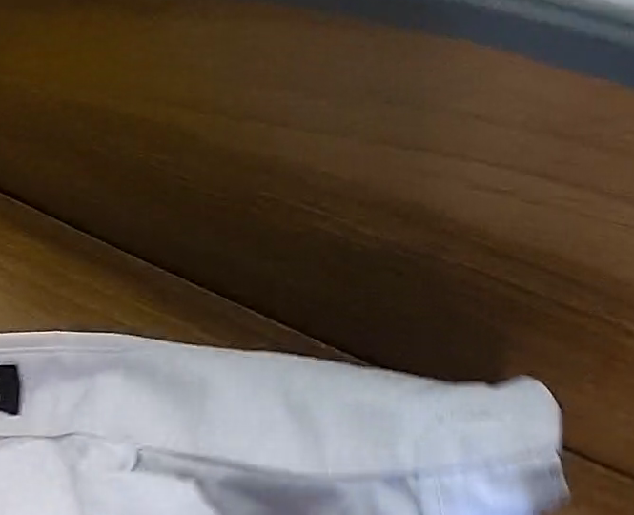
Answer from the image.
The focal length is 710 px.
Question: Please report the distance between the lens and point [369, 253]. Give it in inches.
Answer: roughly 8.8 in

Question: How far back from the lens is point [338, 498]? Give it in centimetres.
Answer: roughly 15.4 cm

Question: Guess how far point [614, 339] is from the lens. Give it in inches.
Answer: roughly 7.0 in

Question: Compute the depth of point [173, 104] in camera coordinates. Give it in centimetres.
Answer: roughly 23.8 cm

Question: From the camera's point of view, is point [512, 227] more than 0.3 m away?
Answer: no

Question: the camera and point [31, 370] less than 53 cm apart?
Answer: yes

